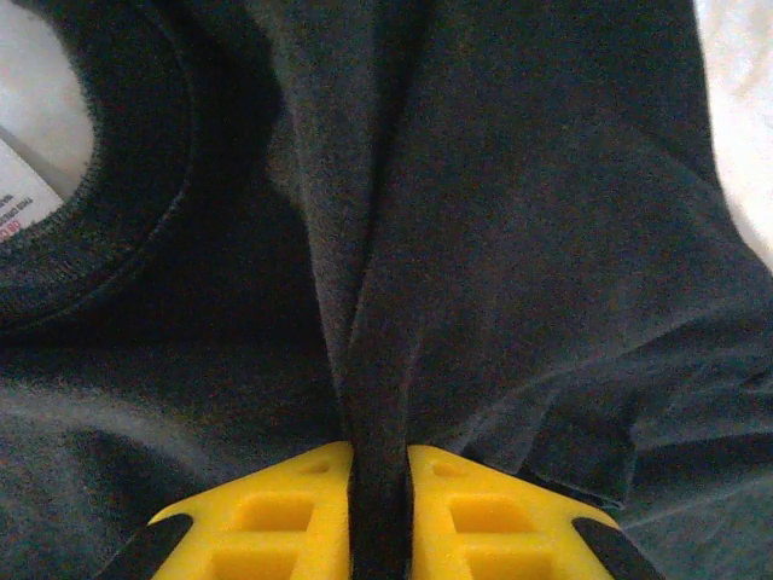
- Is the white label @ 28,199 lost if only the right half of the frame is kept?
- yes
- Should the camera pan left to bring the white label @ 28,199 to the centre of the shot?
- yes
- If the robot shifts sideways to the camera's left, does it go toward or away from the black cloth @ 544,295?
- away from
